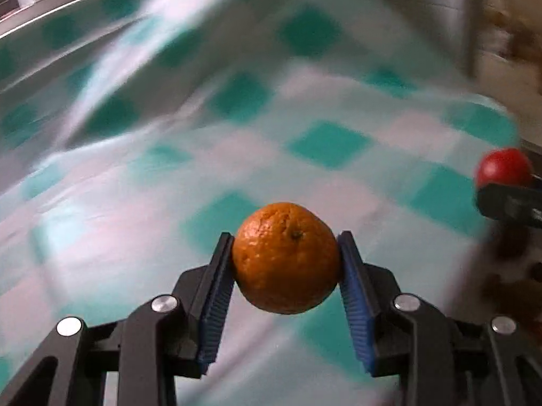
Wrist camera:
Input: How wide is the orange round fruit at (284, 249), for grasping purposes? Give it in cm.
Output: roughly 3.4 cm
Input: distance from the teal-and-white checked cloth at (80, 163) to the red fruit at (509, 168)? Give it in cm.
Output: Approximately 38.2 cm.
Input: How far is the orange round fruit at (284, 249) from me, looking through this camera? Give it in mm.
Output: Close to 98 mm.
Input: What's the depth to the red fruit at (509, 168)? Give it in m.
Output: 0.145 m.
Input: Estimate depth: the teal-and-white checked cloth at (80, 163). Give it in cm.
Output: Depth: 31.0 cm.
